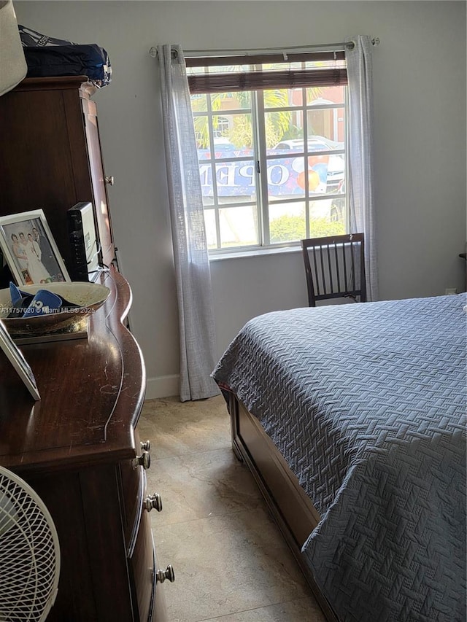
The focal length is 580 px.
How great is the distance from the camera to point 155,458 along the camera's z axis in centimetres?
295

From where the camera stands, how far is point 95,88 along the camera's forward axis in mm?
2418

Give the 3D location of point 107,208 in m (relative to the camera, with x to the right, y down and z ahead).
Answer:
(-0.62, -0.51, 2.88)

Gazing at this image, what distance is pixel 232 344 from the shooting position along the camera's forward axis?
2.75m

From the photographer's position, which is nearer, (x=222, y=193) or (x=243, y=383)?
(x=243, y=383)

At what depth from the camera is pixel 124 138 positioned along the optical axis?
3322 millimetres

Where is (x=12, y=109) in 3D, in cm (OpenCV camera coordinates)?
(-79, -73, 209)

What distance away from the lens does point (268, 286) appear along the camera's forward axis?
12.2 ft

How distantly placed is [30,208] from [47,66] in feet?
1.70

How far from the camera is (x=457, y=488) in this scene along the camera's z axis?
1439 millimetres

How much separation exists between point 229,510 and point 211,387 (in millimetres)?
1207

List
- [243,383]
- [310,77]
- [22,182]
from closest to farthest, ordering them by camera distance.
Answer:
[22,182] → [243,383] → [310,77]

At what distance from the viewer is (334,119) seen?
3.65 metres

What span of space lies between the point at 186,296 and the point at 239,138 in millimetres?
1021

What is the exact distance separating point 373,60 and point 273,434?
2516mm

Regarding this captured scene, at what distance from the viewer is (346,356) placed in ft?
6.93

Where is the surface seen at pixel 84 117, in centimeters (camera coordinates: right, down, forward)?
(-55, -72, 215)

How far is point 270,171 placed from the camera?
364 centimetres

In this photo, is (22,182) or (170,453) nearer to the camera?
(22,182)

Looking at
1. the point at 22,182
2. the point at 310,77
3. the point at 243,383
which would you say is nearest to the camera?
the point at 22,182

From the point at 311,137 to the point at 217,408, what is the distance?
178cm

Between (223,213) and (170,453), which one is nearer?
(170,453)

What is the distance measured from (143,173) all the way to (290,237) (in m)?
1.03
